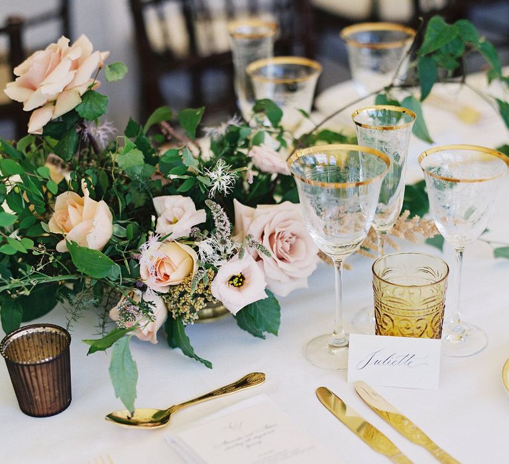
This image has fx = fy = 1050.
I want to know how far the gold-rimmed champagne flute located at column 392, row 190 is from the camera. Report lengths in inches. I'd say 42.1 inches.
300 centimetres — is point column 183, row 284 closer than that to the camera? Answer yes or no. yes
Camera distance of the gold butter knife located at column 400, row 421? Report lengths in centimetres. 96.8 centimetres, roughly.
